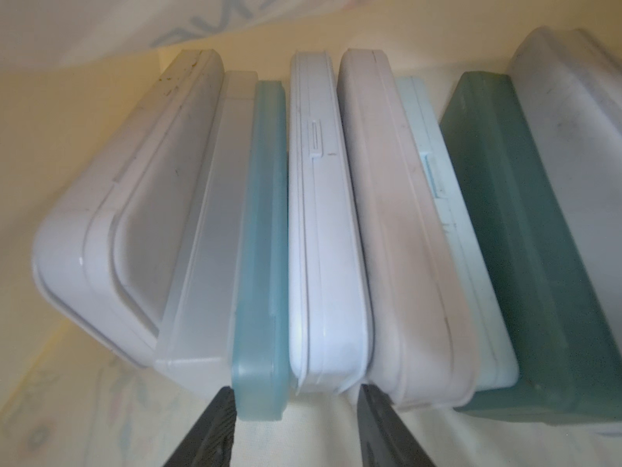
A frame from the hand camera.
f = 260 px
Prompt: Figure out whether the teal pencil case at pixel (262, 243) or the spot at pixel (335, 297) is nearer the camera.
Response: spot at pixel (335, 297)

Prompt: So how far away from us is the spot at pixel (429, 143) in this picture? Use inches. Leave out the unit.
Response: 5.9

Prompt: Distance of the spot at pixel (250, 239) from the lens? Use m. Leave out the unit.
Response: 0.107

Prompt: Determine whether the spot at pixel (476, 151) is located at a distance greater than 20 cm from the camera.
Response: No

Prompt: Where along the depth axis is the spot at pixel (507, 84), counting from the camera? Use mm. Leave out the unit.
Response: 171

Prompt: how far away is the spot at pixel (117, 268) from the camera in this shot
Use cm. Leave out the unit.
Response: 7.7

